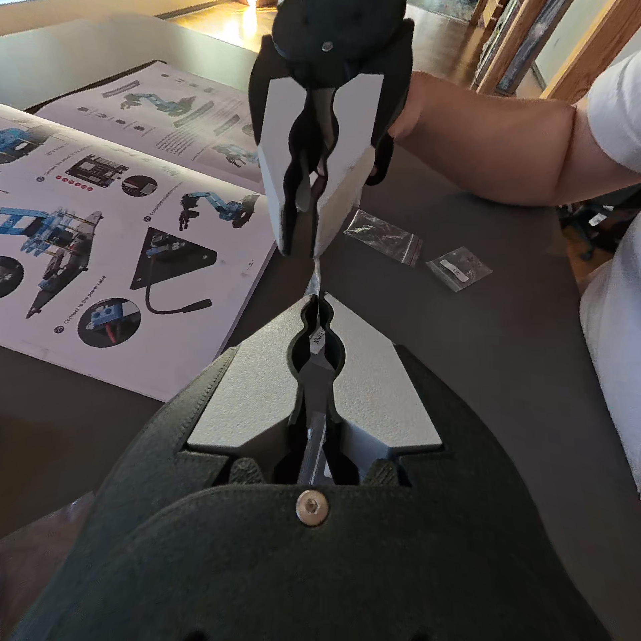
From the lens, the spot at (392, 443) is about 6 cm away.
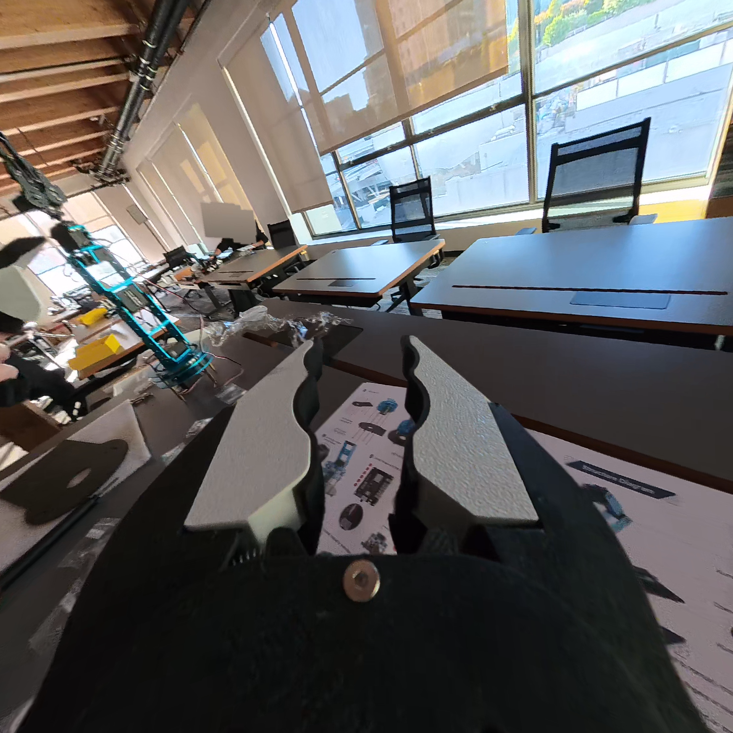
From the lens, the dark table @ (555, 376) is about 36 cm away.
